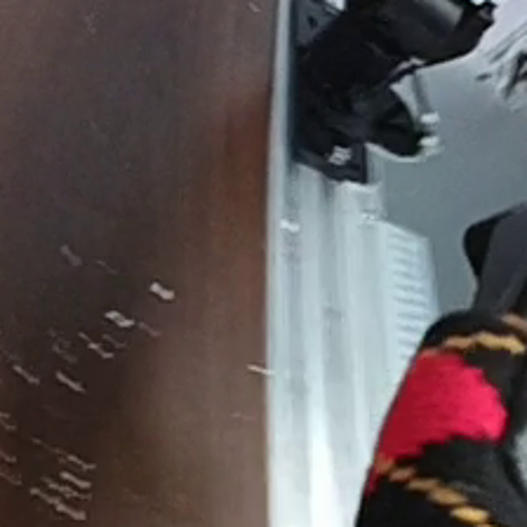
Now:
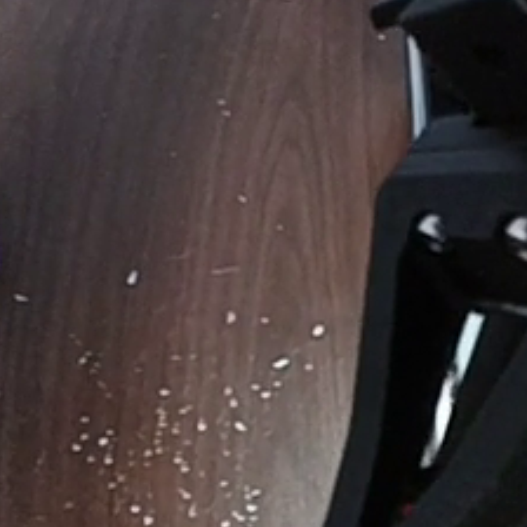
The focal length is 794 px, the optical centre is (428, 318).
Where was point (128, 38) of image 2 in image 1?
out of view
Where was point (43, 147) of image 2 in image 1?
out of view
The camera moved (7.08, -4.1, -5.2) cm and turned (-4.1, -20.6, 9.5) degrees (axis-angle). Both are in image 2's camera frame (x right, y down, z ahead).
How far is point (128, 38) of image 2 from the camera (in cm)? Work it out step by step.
Same point in image 1: out of view, so can't triangulate
Depth: about 54.5 cm
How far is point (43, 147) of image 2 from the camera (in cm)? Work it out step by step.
Same point in image 1: out of view, so can't triangulate
Depth: about 47.3 cm
